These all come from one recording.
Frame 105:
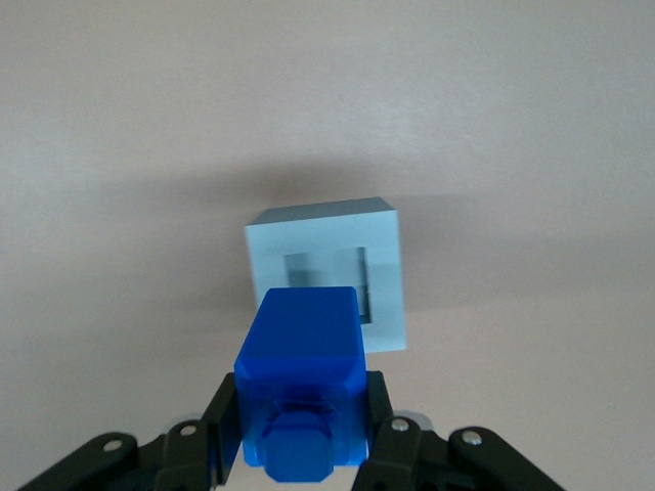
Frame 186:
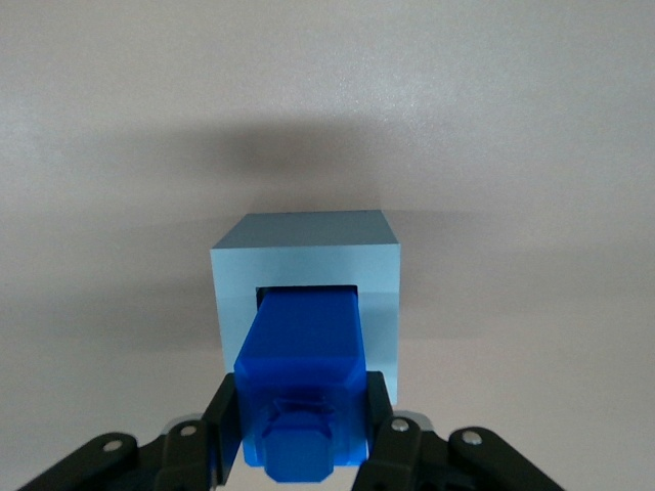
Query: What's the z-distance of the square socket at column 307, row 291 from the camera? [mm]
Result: ~193 mm
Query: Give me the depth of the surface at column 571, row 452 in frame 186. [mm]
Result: ~312 mm
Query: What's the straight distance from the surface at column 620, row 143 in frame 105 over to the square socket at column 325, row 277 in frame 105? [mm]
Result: ~249 mm
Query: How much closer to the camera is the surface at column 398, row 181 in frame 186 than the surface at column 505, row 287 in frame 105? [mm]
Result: 71 mm
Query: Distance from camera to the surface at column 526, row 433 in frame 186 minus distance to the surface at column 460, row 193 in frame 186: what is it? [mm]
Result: ~54 mm
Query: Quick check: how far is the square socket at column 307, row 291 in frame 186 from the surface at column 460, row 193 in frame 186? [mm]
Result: ~125 mm
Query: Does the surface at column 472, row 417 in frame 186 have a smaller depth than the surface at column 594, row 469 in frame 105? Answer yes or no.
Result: Yes
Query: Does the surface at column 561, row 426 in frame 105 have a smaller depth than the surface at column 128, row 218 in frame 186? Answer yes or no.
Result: No
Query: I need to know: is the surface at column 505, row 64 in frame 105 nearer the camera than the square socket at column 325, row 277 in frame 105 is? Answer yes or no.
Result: No
